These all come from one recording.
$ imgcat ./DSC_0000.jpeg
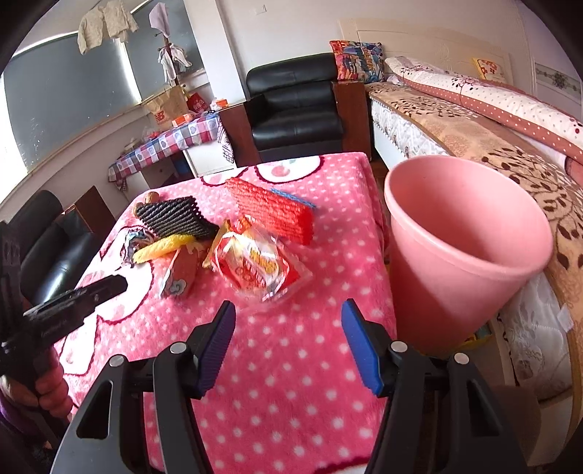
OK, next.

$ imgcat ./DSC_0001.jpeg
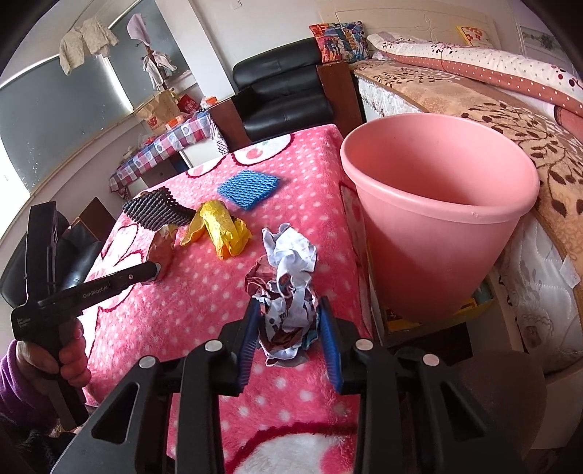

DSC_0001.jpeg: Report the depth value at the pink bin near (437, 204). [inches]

4.9 in or so.

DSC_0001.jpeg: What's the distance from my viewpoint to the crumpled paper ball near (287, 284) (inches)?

Approximately 4.7 in.

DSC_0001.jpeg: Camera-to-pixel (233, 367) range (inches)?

Roughly 2.8 in from the viewpoint.

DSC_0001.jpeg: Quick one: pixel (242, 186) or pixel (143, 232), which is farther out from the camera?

The more distant is pixel (143, 232).

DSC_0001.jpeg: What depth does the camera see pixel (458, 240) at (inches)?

Close to 5.4 in.

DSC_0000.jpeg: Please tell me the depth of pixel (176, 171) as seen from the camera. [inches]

I'd estimate 80.2 in.

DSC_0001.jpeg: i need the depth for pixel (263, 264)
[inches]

5.5 in from the camera.

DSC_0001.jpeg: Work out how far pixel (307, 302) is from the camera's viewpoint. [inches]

Around 4.5 in.

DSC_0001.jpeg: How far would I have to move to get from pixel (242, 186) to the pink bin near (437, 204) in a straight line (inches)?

Just about 9.3 in.

